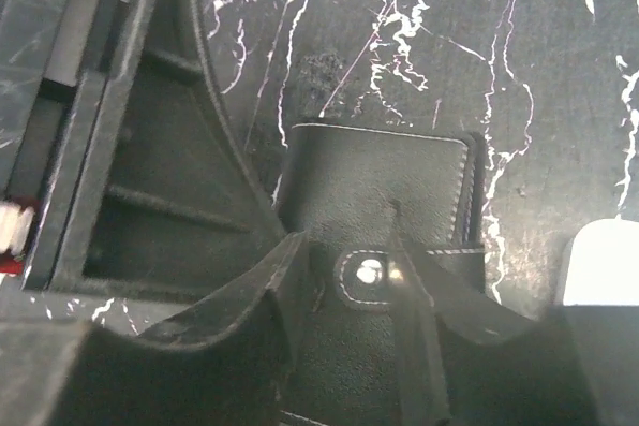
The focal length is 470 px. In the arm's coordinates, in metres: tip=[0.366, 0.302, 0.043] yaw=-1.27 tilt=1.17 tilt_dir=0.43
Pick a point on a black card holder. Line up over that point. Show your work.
Black card holder: pixel (359, 170)
Where the gripper would land: (353, 245)
Offset right in the image ≈ 0.003 m
Offset up in the image ≈ 0.026 m
Image right, in the arm's axes = (cos(yaw), sin(yaw)) = (cos(-1.27), sin(-1.27)) = (0.296, -0.955)
Image up, in the arm's axes = (-sin(yaw), cos(yaw)) = (0.955, 0.296)
Move = offset right · image right + offset up · image up = 0.003 · (0.296, -0.955) + 0.026 · (0.955, 0.296) = (0.026, 0.005) m
New position = tip + move = (0.366, 0.302) + (0.026, 0.005) = (0.392, 0.307) m
Length of the move = √(0.026² + 0.005²) = 0.026 m
Lined up before moving (within 0.02 m)? 0.026 ≥ 0.02, so no
